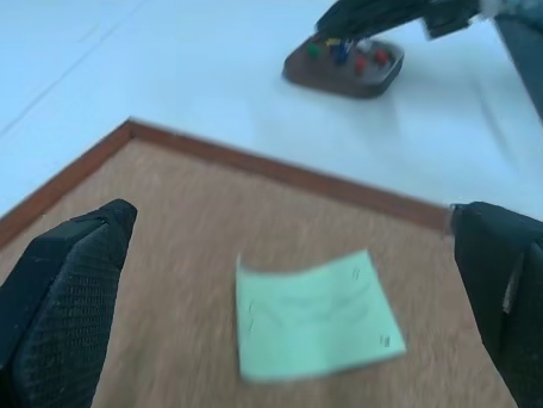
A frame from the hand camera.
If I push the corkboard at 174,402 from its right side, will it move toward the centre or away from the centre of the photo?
Away from the centre.
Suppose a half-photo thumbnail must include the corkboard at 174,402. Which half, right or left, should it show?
Left.
